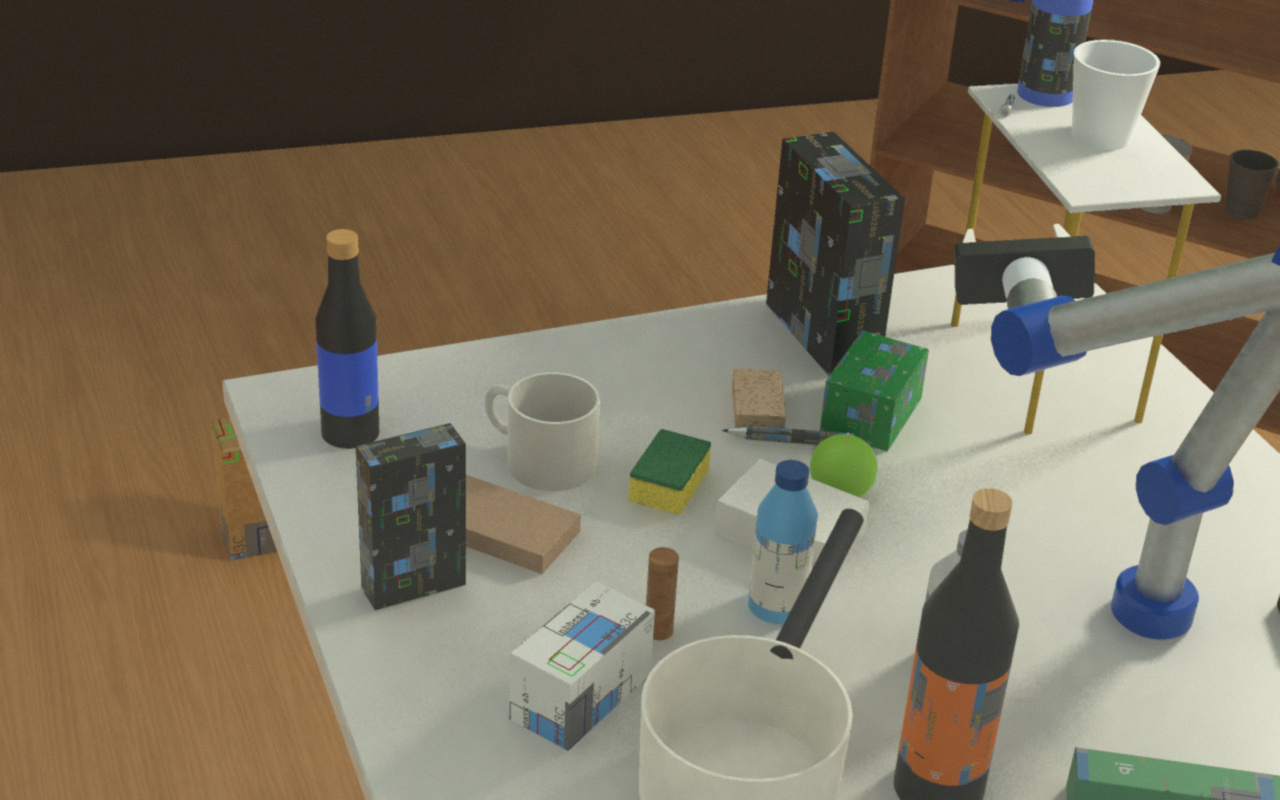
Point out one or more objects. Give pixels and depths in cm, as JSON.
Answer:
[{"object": "box", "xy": [412, 515], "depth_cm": 174.2}]

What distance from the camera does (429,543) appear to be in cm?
176.9

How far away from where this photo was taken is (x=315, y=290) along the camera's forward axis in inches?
155.51

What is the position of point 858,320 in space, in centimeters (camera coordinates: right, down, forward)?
(23.7, -8.6, 211.1)

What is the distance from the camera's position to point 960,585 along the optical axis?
58.79 inches

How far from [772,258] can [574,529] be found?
0.498m

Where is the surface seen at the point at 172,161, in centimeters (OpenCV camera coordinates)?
(-105.1, -53.6, 437.9)

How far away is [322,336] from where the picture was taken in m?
1.921

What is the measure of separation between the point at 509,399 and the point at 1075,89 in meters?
0.655

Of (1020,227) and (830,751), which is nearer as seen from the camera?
(830,751)

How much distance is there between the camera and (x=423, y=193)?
4.312 meters

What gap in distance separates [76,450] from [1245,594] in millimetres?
2250

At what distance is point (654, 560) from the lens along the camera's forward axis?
1723mm

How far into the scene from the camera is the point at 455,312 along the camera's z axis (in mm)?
3906

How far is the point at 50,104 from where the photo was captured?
13.917 ft

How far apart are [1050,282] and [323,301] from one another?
0.700 meters

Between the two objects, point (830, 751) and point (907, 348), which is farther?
point (907, 348)

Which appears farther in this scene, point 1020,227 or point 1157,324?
point 1020,227
